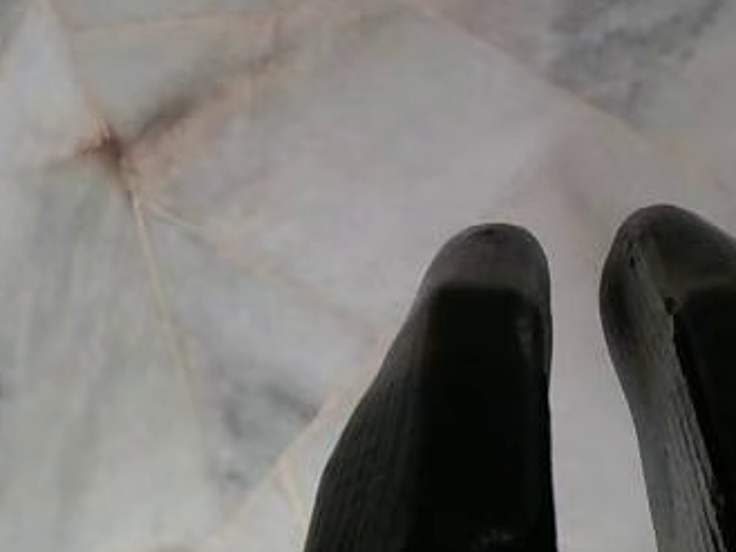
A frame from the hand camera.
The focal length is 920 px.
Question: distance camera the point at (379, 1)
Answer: Somewhere near 68.9 cm.

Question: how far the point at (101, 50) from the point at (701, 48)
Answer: They're about 47.2 cm apart.

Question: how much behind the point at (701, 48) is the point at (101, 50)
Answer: 13.0 cm.

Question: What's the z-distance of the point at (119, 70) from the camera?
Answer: That's 75.2 cm.

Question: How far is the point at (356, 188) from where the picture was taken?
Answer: Looks like 70.3 cm.

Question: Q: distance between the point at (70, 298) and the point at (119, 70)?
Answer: That's roughly 18.6 cm.

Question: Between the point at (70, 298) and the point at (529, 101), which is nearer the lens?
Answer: Looks like the point at (529, 101).

